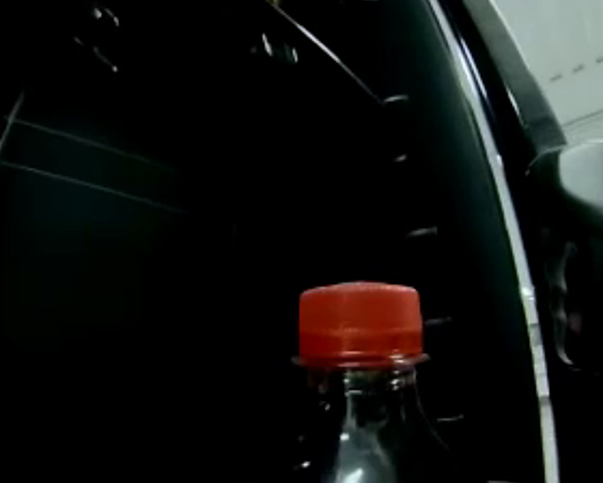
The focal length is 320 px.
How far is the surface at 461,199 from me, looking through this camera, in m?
0.218 m
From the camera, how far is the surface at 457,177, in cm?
22.5 cm
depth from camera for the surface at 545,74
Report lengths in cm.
240.1 cm
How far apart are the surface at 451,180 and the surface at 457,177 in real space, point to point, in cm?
0.5 cm
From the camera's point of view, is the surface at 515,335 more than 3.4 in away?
yes
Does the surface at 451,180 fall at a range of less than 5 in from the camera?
no
